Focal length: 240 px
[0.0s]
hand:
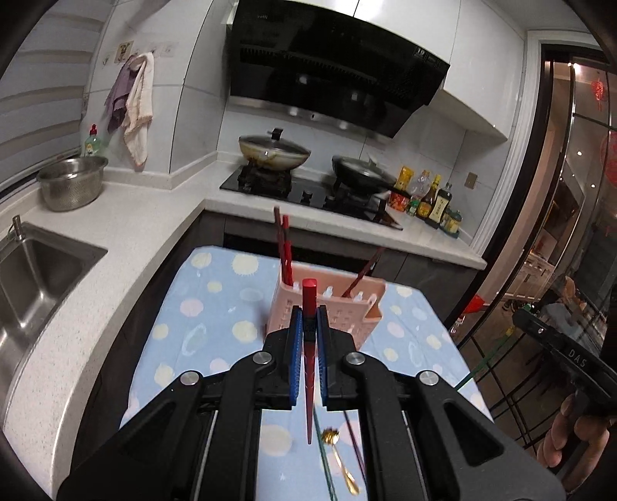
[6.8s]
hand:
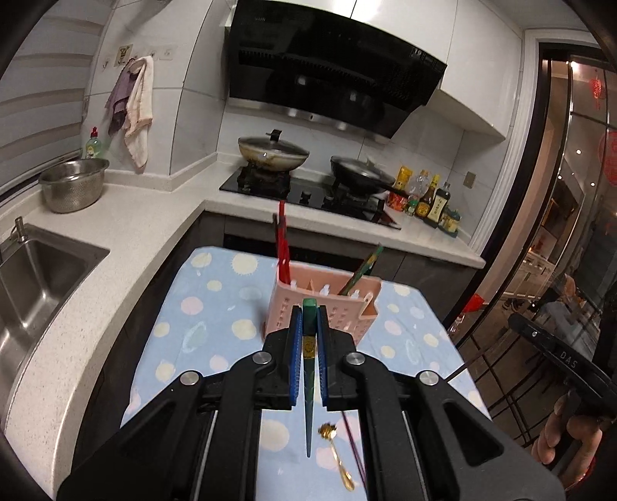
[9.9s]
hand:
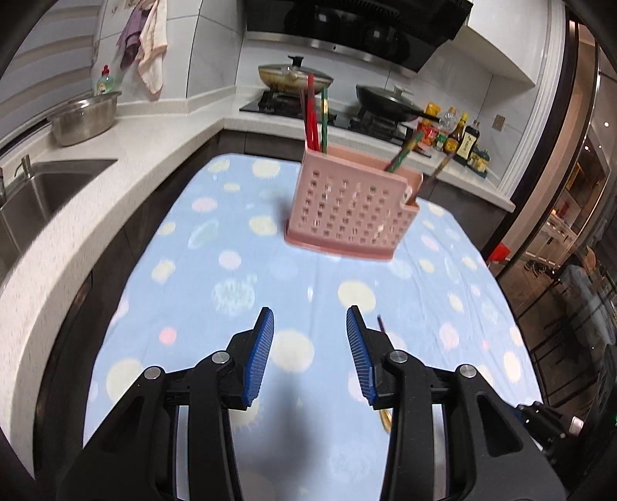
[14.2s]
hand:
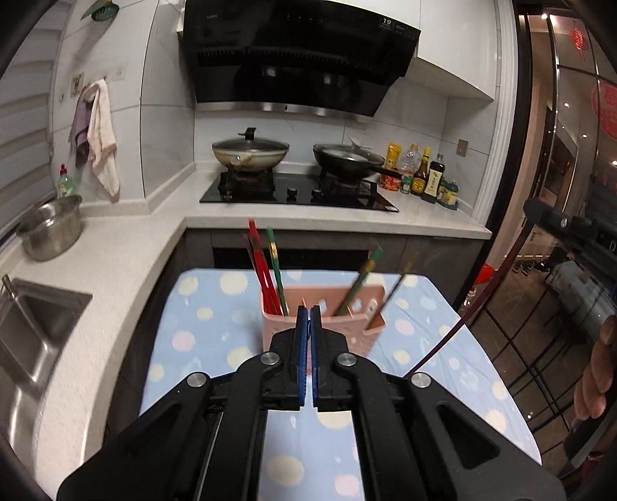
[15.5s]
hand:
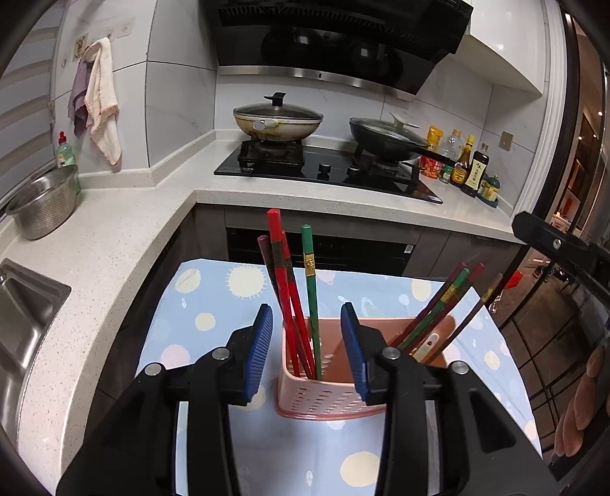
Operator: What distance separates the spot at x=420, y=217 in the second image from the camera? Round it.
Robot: 128 centimeters
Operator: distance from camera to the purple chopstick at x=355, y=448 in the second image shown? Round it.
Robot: 26 centimeters
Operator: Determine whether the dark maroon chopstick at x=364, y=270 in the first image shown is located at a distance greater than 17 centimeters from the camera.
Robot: yes
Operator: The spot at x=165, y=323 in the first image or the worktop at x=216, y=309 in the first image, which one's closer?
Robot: the spot at x=165, y=323 in the first image
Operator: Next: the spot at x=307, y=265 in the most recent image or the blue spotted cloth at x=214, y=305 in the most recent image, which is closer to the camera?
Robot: the spot at x=307, y=265 in the most recent image
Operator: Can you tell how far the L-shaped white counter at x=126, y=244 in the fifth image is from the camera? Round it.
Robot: 35 centimeters
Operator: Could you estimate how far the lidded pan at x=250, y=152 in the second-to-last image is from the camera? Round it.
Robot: 78 centimeters
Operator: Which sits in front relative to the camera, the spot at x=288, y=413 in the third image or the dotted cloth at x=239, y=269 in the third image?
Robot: the spot at x=288, y=413 in the third image
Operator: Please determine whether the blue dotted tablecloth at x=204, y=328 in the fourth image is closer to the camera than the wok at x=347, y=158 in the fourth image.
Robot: yes
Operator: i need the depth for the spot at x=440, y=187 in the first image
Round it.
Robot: 120 centimeters
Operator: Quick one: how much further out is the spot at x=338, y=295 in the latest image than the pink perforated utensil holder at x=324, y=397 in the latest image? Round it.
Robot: 22 centimeters
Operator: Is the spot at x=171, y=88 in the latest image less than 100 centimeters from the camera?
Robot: yes
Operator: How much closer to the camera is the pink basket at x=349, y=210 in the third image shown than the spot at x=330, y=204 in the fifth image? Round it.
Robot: 28 centimeters
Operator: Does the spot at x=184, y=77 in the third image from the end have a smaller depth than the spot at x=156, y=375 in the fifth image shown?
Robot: no
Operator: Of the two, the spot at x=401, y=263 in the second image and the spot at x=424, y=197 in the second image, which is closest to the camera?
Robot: the spot at x=401, y=263 in the second image
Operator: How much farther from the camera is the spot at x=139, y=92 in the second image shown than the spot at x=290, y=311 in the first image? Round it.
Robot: 13 centimeters
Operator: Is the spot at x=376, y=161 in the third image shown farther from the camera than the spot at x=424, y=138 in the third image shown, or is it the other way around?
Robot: the spot at x=424, y=138 in the third image shown
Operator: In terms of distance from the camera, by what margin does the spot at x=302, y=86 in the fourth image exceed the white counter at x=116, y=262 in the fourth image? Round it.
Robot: 46 centimeters
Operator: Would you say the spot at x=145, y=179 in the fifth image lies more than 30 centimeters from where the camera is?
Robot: yes
